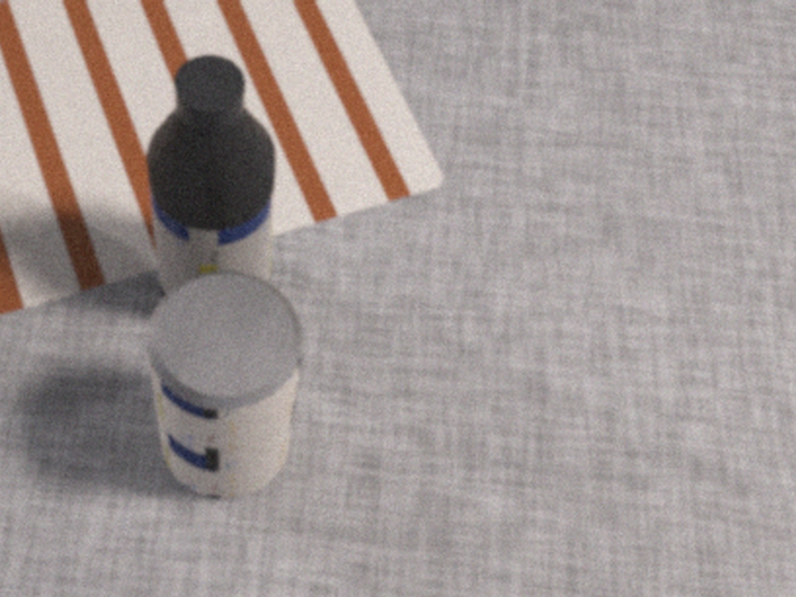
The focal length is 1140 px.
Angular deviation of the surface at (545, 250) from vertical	90 deg
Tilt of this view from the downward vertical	30 deg
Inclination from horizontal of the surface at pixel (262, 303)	0 deg
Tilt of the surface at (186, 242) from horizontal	90 deg
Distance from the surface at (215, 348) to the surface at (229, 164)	3.3 inches
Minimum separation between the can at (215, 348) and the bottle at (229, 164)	1.2 inches
